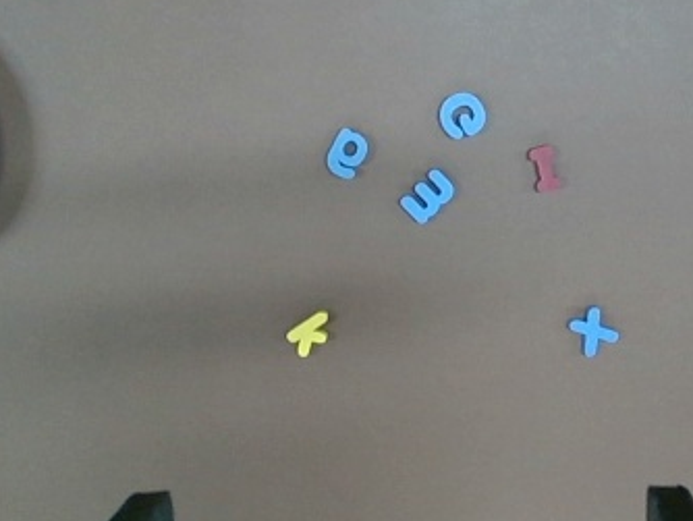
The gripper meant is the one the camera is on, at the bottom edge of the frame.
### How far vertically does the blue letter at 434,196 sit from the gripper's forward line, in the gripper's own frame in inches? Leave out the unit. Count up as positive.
+0.8

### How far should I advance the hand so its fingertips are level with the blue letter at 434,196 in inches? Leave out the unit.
16.3

